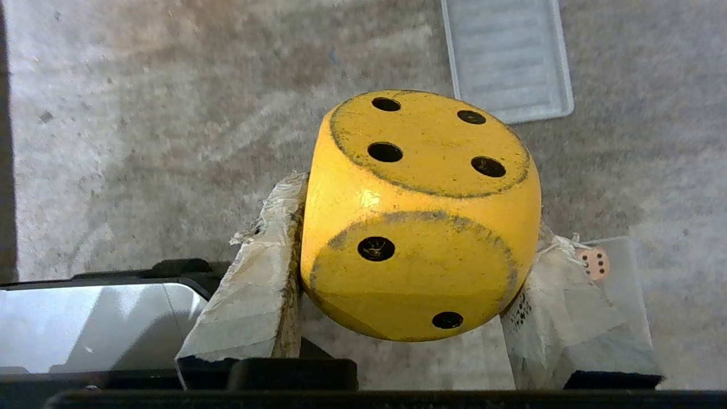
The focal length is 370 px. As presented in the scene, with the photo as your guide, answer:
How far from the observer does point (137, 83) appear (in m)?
0.667

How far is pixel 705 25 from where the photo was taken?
58.9cm

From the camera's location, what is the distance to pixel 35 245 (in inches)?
26.50

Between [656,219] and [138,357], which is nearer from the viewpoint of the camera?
[138,357]

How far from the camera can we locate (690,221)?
579 millimetres

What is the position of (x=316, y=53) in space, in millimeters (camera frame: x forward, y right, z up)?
(640, -85, 270)

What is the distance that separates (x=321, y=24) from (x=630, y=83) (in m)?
0.530

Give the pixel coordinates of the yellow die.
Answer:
(420, 216)

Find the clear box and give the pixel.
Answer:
[622, 284]

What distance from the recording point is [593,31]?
1.977 ft

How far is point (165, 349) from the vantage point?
1.242 feet

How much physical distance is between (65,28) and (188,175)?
37.9cm

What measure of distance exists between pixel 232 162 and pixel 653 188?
70.8 centimetres

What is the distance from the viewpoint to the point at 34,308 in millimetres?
394

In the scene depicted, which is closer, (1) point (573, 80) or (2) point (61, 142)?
(1) point (573, 80)

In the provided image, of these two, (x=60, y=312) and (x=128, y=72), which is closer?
(x=60, y=312)

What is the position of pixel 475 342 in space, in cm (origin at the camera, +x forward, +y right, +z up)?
(59.8, 18.2, -22.4)

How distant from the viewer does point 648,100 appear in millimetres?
591

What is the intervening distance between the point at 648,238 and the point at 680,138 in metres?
0.171
